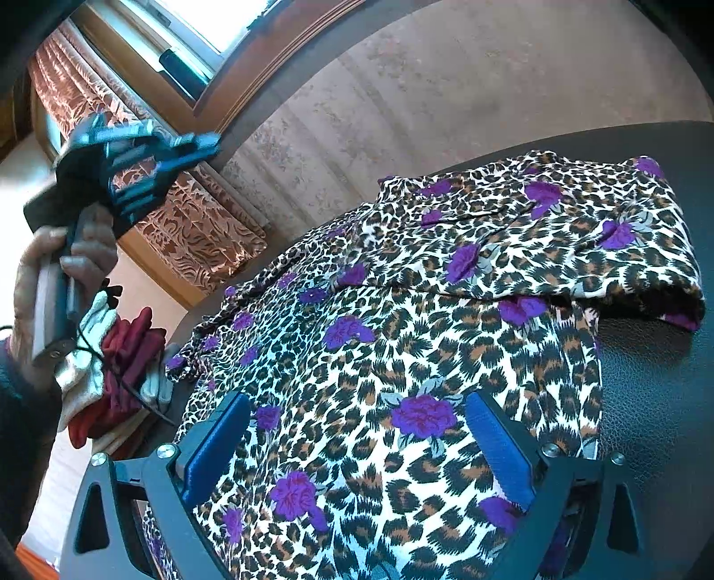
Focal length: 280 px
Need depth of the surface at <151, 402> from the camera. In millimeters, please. 354mm
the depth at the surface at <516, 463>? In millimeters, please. 62mm
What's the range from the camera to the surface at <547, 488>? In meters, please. 0.046m
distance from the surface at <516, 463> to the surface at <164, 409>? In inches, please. 20.2in
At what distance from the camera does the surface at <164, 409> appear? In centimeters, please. 36.6cm
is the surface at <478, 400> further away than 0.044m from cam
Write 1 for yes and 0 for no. 1
